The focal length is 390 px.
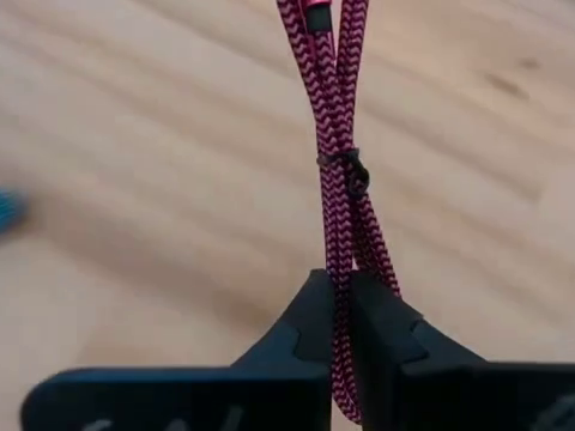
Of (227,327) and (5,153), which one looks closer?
(227,327)

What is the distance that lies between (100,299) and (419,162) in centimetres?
18.8

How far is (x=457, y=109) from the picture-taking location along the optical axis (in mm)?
216

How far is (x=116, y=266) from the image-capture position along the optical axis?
21.2 centimetres

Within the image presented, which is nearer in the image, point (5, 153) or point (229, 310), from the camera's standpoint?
point (229, 310)

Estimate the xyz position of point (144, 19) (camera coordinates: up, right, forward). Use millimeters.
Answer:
(119, -86, 239)

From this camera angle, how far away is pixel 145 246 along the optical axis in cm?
21.3

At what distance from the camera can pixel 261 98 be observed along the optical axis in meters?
0.225

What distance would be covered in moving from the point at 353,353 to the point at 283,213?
0.129 metres

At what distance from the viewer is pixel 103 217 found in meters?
0.218

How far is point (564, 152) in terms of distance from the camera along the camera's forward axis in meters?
0.208

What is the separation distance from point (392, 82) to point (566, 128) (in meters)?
0.101

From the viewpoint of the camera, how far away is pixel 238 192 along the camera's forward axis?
0.707 feet

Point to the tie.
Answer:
(342,162)

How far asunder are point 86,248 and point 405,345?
0.199 metres

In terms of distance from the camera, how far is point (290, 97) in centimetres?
22.4

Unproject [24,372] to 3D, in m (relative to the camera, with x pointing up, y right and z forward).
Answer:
(-0.082, -0.136, 0.205)
